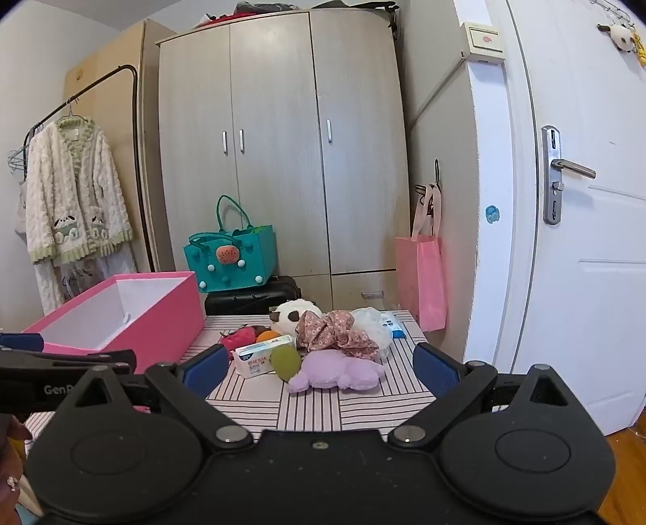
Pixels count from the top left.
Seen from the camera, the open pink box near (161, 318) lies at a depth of 39.1 centimeters.
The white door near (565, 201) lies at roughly 50.5 centimeters from the camera.
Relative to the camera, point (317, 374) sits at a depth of 35.4 centimeters.
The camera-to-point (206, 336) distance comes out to 52.0 centimeters.
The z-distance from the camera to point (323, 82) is 104.6 centimeters.
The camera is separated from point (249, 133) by 111.2 centimeters.
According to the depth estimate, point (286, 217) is 122.2 centimeters from the camera.
